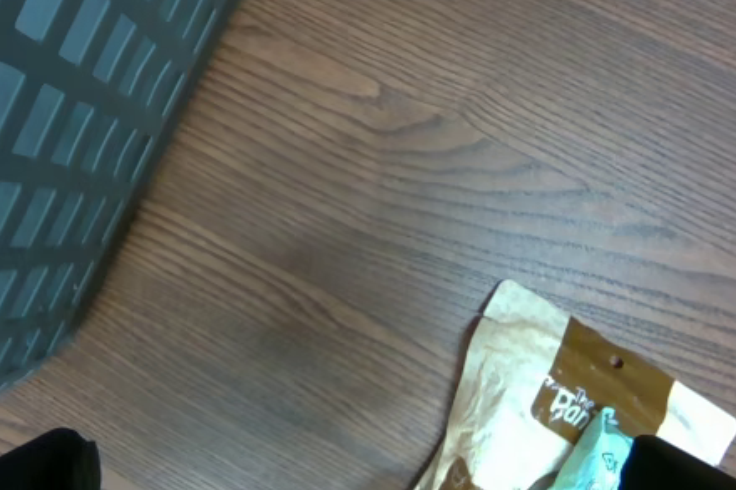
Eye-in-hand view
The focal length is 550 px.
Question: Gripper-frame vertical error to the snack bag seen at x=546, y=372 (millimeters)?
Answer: 103 millimeters down.

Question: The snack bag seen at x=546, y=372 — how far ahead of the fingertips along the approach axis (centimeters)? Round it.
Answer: 17 centimeters.

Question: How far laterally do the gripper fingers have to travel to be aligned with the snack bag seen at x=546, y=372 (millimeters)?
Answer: 104 millimeters right.

